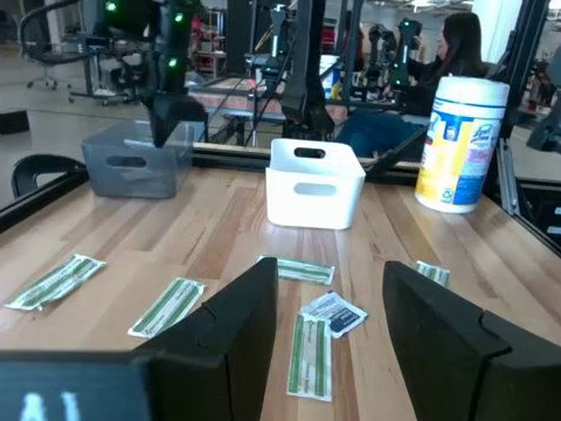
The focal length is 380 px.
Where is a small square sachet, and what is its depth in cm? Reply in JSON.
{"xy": [334, 315], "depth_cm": 37.0}
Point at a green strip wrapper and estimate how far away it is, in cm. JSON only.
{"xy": [310, 353], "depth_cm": 32.1}
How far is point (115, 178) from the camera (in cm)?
55.7
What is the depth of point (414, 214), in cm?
62.8
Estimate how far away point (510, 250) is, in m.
0.536
